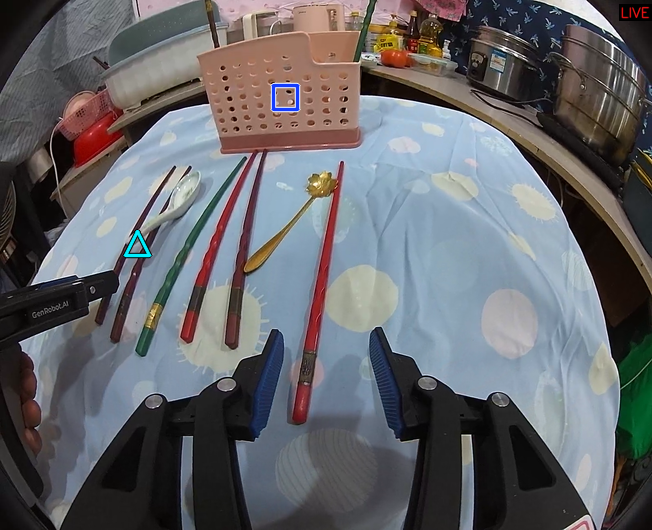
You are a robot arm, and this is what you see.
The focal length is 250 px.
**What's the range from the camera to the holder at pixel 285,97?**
22.7 cm.

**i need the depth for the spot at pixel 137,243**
20.1 cm.

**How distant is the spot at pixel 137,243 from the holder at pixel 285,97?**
22.0 cm.

